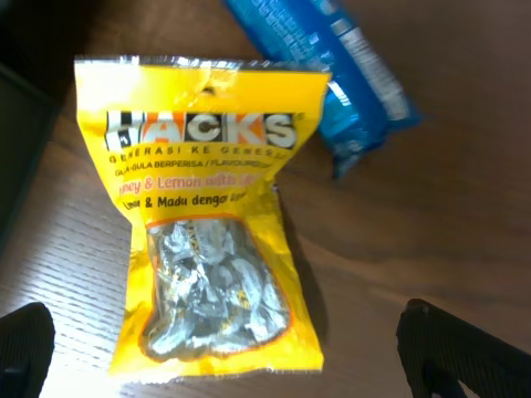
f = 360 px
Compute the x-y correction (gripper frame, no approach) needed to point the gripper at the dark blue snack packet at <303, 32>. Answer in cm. 3.6 to the right / 7.2 up
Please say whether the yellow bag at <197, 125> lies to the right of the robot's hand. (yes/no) No
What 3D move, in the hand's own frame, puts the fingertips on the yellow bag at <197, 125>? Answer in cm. 1.2 to the left / 3.3 up / 8.9 forward
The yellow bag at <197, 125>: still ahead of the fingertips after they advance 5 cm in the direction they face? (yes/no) Yes
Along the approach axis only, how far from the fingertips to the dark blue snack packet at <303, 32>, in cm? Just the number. 10.5
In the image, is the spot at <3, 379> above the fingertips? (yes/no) No
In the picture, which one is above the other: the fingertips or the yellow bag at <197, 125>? The yellow bag at <197, 125>
